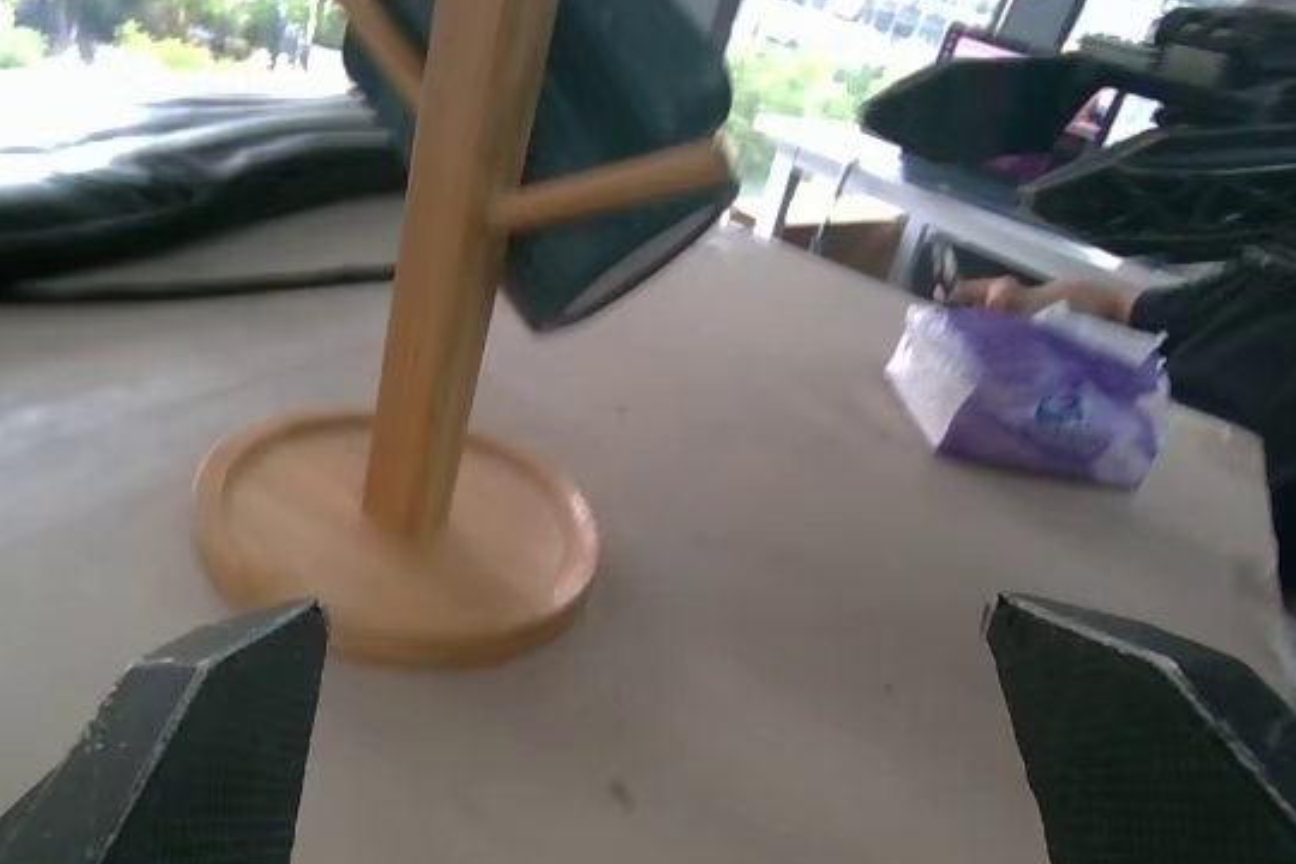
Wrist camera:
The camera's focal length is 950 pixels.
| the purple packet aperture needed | 78 mm |
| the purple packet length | 141 mm |
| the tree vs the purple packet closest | The tree |
